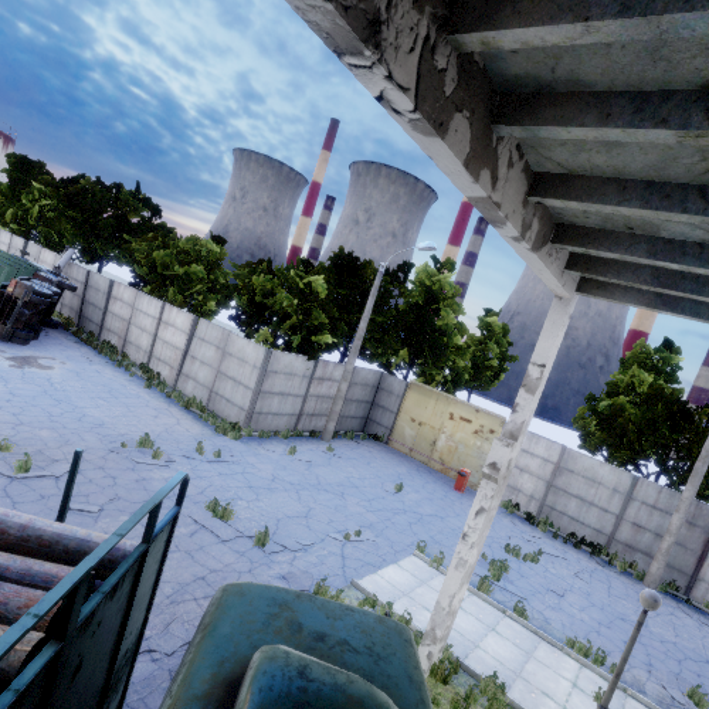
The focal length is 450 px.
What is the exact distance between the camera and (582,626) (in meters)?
11.8

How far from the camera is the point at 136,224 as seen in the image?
3596 centimetres

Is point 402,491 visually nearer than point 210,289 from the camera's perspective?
Yes

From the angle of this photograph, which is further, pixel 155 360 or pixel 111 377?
pixel 155 360

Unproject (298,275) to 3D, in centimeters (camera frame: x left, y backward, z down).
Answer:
(252, -2170, -357)

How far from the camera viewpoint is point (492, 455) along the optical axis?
7.83 meters

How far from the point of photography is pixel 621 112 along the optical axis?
3.49 meters

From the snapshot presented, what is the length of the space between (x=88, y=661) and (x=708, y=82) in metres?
5.67

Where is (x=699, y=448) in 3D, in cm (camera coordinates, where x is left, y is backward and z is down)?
(-1484, -1818, 407)

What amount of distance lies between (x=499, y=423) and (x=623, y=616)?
9.72 meters

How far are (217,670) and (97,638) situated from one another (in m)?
0.83

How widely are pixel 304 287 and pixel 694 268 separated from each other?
60.2ft

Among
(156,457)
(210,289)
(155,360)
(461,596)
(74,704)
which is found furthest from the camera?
(210,289)

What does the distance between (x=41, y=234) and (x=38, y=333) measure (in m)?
25.0

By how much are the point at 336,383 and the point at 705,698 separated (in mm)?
17643

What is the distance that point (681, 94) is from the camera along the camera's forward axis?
3258mm

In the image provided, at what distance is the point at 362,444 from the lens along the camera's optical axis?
23.4m

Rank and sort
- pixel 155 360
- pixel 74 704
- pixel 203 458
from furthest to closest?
pixel 155 360
pixel 203 458
pixel 74 704

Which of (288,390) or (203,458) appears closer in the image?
(203,458)

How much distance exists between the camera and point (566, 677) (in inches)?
370

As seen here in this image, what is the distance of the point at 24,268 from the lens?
24.0 m

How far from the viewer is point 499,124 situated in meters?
4.10

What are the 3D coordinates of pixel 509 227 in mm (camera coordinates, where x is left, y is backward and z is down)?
(-1800, -5208, -1439)
